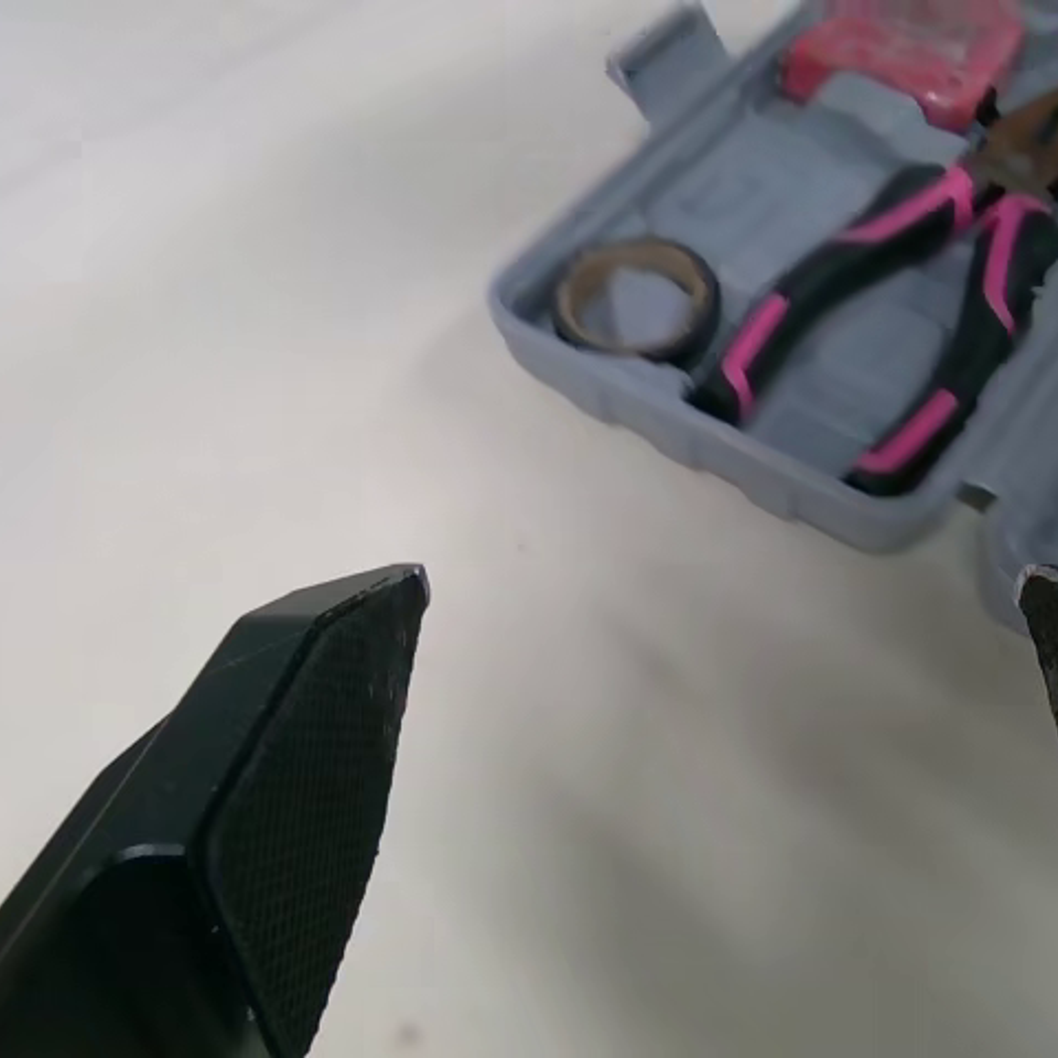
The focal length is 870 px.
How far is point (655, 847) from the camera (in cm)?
15.4
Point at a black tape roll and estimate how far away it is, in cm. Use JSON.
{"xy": [662, 258], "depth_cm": 22.2}
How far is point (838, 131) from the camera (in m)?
0.25
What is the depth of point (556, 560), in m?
0.19
